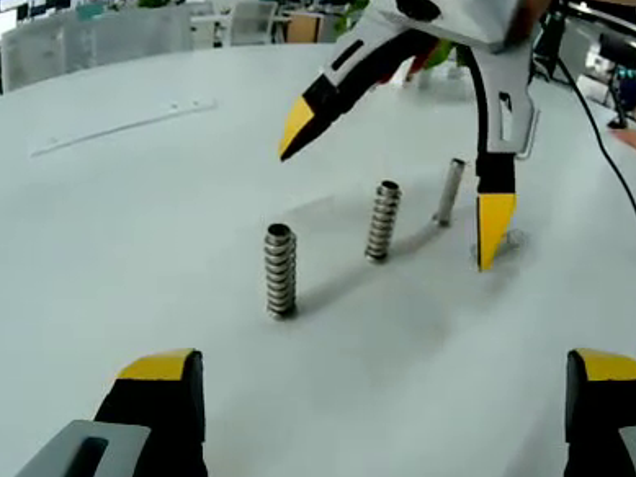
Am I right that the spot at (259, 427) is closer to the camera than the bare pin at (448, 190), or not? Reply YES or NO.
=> YES.
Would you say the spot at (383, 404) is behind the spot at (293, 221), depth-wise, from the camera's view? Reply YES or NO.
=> NO.
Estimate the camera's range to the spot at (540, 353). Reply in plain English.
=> The camera is separated from the spot at (540, 353) by 17.3 centimetres.
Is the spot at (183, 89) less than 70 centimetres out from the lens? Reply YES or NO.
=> YES.
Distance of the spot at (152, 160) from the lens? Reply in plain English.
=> Relative to the camera, the spot at (152, 160) sits at a depth of 33.7 centimetres.
